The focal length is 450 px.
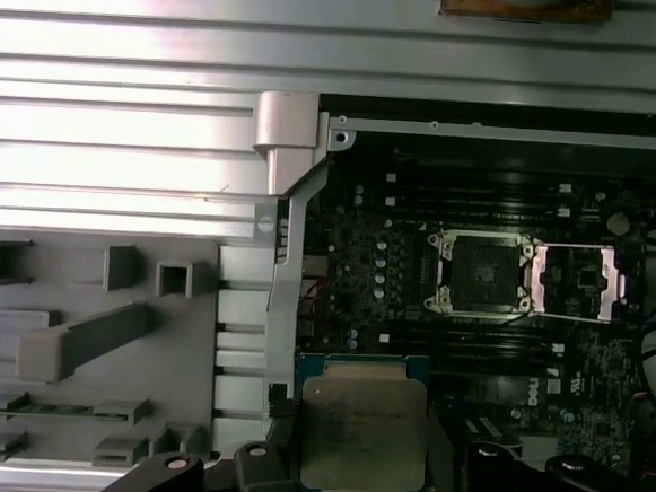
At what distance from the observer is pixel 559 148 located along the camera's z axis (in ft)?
0.845

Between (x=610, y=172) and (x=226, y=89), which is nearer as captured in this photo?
(x=610, y=172)

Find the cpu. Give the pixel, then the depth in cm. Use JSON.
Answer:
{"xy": [363, 422], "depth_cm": 15.1}

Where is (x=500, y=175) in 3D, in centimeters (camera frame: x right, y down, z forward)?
(15.0, -6.1, 38.4)

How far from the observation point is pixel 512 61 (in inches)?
16.15

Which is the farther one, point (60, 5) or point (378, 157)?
point (60, 5)

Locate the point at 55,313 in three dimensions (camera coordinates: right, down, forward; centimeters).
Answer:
(-24.7, 6.1, 40.9)

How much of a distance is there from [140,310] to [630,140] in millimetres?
387

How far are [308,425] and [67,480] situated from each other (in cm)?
38.9

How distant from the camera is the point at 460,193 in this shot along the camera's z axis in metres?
0.387

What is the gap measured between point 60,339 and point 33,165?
8.94 inches

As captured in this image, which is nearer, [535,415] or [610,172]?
[610,172]

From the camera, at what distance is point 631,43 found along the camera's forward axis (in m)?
0.408

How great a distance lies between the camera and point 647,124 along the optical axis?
237 millimetres

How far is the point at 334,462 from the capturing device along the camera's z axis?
15.1 cm

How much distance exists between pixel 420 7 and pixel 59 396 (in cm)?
49.0

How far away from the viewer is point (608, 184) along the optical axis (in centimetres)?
38.6

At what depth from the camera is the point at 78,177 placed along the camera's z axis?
41.7cm
